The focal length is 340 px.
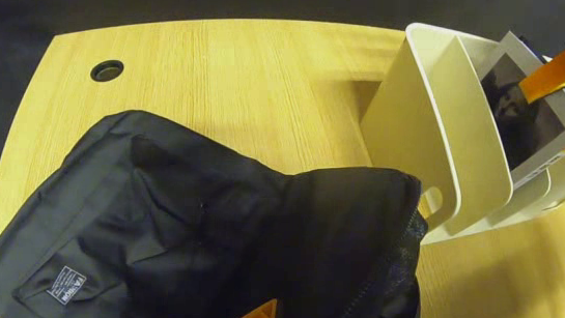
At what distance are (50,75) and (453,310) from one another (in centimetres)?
80.1

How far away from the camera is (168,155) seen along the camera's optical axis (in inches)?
14.24

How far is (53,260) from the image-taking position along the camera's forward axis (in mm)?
272

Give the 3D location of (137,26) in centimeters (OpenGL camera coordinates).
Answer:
(-29.7, 31.6, -59.0)

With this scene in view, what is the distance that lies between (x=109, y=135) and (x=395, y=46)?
0.581 metres

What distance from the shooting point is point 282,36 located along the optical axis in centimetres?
61.0

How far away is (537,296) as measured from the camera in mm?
379

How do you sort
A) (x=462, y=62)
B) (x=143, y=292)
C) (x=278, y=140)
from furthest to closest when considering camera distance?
1. (x=278, y=140)
2. (x=462, y=62)
3. (x=143, y=292)

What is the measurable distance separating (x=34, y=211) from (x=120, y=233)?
0.359ft

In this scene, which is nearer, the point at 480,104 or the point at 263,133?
the point at 480,104

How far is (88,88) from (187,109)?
0.194m

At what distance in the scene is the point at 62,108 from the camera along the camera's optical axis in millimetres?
459

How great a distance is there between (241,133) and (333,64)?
244mm

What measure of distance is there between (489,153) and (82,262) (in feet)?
1.517

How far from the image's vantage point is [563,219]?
0.472 metres

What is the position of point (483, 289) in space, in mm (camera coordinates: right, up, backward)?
(293, -210, -382)

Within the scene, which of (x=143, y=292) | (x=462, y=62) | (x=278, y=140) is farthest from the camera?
(x=278, y=140)

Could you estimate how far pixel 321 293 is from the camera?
11.5cm

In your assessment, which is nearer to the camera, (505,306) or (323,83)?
(505,306)

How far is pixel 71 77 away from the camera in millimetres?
500

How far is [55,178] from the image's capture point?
1.040 ft

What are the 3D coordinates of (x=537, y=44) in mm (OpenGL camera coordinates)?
(658, 354, -623)

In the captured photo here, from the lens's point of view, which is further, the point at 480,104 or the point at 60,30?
the point at 60,30
